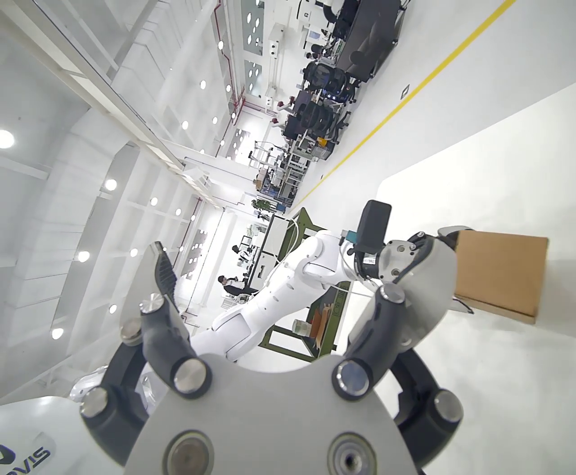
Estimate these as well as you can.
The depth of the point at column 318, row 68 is 126in.
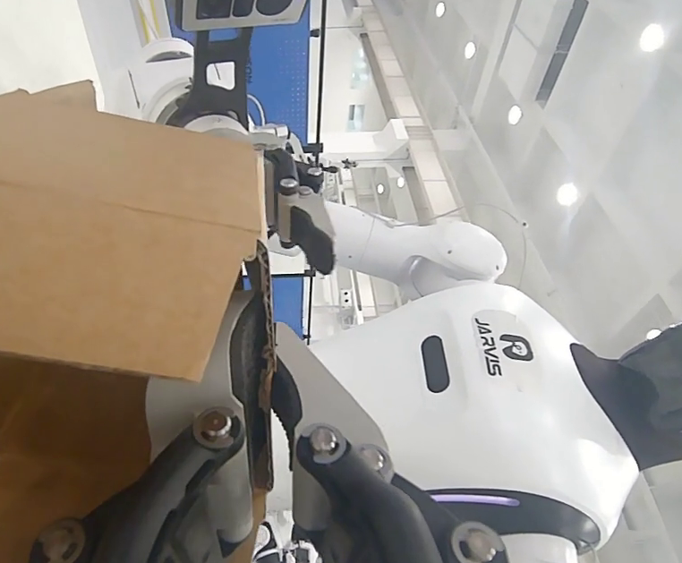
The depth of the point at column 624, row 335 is 171in.
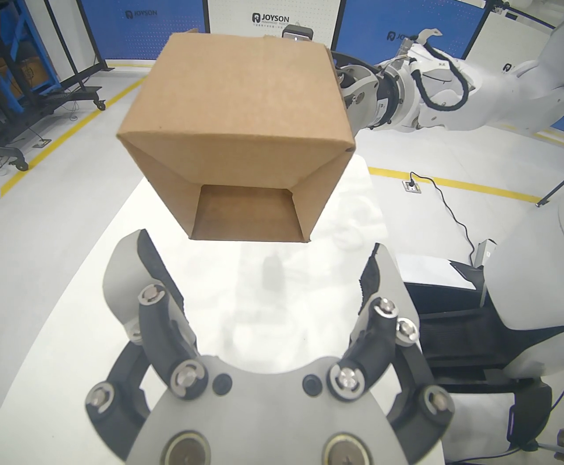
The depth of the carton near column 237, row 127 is 3in.
